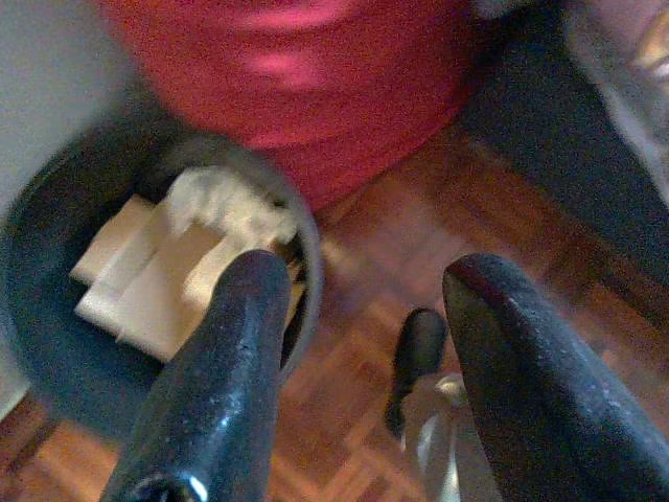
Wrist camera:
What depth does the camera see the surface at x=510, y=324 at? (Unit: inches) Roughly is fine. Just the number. 3
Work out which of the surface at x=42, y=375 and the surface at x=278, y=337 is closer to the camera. surface at x=278, y=337
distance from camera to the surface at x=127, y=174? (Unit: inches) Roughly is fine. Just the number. 17
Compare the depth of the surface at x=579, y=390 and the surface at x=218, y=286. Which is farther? surface at x=218, y=286
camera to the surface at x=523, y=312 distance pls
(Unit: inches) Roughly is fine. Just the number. 3
